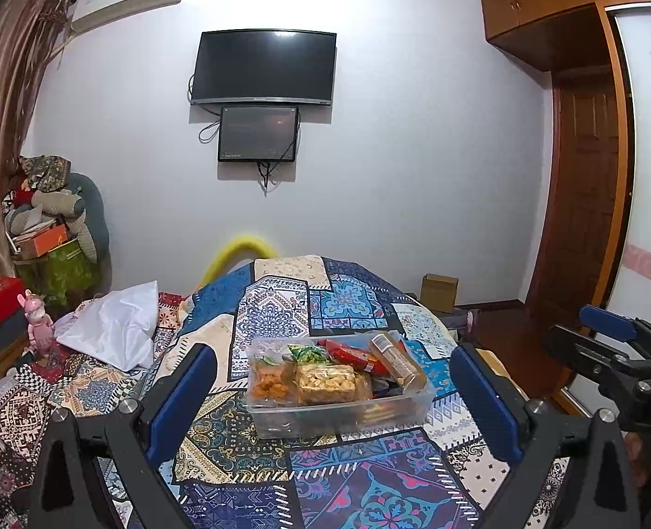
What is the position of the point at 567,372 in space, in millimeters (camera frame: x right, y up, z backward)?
(1220, -552, -966)

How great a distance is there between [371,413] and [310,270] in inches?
19.78

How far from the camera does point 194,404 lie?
0.291ft

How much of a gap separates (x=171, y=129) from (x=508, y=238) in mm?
2324

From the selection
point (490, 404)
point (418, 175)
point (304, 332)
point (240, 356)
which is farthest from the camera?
point (418, 175)

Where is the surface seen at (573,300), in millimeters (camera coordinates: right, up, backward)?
(1750, -255, -1433)

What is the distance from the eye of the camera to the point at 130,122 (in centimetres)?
116.8

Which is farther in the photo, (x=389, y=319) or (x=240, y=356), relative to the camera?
(x=389, y=319)

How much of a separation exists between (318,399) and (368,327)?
14.19 inches

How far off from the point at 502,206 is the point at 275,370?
195.8 cm

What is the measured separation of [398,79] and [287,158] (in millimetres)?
800

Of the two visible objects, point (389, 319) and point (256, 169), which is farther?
point (256, 169)

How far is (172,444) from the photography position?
6.9 cm

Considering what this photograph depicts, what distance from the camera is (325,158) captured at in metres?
1.433

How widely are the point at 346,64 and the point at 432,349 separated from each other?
1.459m

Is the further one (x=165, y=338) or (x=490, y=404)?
(x=165, y=338)

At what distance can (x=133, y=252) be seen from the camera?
4.622 ft

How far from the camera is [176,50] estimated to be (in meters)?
1.078

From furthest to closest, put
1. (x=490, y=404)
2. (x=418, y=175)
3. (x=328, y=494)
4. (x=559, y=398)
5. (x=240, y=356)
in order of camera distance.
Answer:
(x=418, y=175)
(x=559, y=398)
(x=240, y=356)
(x=328, y=494)
(x=490, y=404)

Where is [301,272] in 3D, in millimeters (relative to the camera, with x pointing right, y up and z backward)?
(-67, -21, -783)

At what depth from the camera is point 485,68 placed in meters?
1.347

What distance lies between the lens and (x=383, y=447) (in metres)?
0.328

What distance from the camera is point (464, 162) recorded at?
61.09 inches
